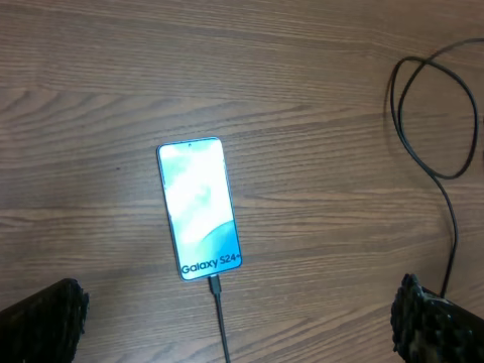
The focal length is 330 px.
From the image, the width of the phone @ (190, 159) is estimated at 7.4 cm.
